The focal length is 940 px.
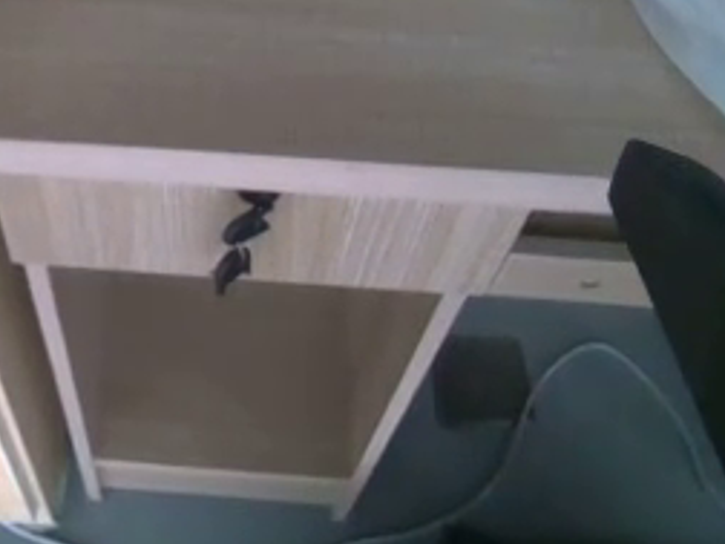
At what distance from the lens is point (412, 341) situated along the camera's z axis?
73.4 centimetres

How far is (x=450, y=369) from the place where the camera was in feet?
4.019

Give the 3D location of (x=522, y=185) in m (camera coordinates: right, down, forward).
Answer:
(0.074, -0.042, 0.480)

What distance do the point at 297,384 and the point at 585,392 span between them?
0.388 meters

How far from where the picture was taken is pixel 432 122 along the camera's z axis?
482mm

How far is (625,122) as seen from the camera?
19.83 inches

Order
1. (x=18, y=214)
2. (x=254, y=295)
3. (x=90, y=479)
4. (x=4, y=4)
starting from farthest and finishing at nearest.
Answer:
(x=254, y=295) > (x=90, y=479) > (x=18, y=214) > (x=4, y=4)

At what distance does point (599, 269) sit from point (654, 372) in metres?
0.727

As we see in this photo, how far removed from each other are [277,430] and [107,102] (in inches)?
24.27

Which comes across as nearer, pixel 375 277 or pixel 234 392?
pixel 375 277

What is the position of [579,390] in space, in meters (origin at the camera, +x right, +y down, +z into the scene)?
(0.254, 0.142, 1.242)

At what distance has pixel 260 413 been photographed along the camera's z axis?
3.346 ft

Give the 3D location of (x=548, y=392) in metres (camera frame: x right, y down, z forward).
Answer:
(0.216, 0.145, 1.233)

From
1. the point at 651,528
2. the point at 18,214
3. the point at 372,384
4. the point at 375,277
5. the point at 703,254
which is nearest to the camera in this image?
the point at 703,254

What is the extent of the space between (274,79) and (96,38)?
9.6 centimetres

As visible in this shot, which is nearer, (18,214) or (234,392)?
(18,214)

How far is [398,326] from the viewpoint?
0.787 meters

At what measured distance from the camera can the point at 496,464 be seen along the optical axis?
1173mm

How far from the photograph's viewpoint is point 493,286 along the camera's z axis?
1.985 feet

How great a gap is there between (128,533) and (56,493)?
4.32 inches

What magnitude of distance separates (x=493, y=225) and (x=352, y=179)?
0.107 meters

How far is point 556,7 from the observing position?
1.775 ft

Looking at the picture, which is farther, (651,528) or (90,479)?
(651,528)
